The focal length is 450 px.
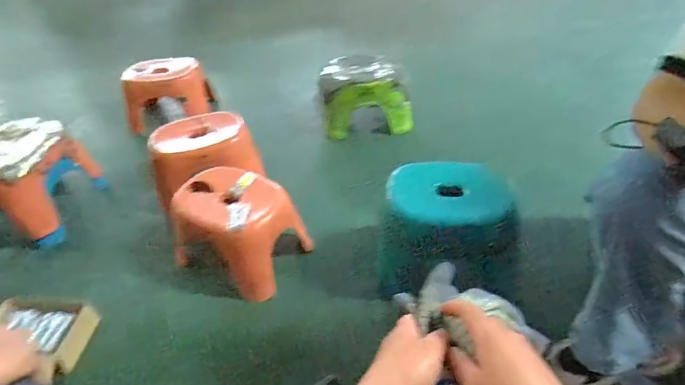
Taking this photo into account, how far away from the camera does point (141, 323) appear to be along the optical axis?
1003mm

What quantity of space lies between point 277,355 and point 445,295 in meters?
0.698

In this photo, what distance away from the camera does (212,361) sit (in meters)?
1.028

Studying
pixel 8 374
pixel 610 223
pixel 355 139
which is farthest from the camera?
pixel 355 139

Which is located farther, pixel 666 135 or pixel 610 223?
pixel 610 223

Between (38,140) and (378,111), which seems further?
(378,111)

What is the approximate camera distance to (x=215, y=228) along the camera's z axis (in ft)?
3.140

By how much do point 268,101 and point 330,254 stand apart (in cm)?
128.9

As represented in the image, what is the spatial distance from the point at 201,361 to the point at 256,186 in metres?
0.426

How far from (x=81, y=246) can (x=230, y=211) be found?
0.601m

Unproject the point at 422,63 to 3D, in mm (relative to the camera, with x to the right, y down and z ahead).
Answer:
(460, -743, 2588)

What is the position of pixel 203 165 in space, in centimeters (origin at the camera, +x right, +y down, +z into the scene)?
(-37.4, -7.3, 119.4)

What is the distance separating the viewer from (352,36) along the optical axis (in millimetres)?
2474

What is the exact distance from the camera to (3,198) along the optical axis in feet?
3.741

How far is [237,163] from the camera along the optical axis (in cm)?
124.2

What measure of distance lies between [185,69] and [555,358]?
143.7 cm

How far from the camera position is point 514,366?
0.353 metres

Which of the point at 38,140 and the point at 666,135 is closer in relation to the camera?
the point at 666,135

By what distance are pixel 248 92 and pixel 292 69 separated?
311 mm

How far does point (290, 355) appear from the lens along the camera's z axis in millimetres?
1068

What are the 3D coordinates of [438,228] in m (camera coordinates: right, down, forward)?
(0.207, 0.079, 0.961)

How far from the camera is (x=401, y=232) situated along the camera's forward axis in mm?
984

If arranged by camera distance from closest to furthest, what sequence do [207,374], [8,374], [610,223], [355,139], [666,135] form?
[8,374] < [666,135] < [610,223] < [207,374] < [355,139]
